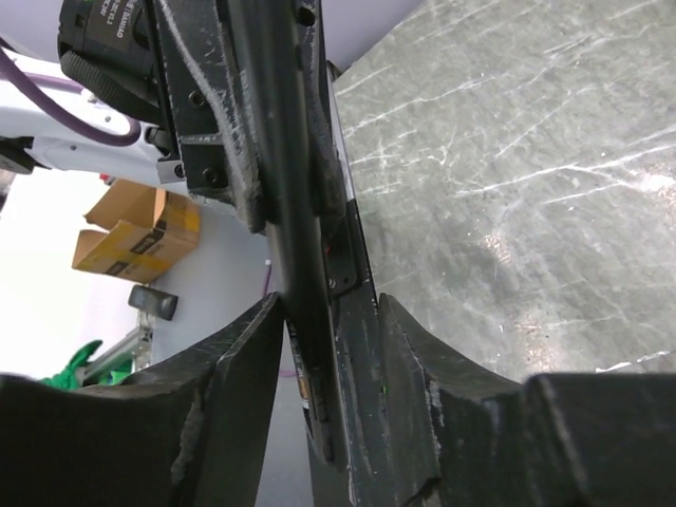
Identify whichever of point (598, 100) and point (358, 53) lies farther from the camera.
point (358, 53)
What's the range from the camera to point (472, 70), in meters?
roughly 0.458 meters
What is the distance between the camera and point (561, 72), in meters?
roughly 0.384 meters
